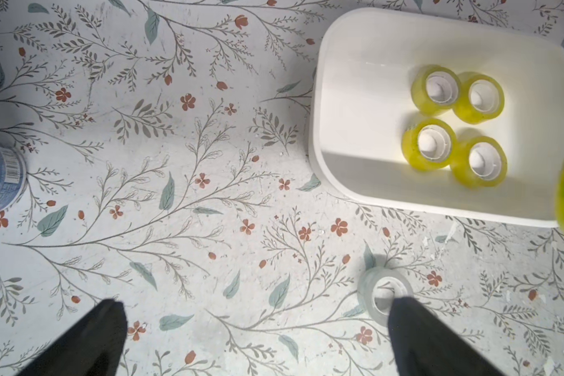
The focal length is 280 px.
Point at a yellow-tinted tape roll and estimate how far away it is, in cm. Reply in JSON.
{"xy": [427, 140], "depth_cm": 30.4}
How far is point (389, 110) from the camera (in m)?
0.307
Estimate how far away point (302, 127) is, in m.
0.301
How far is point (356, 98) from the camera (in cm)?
30.7
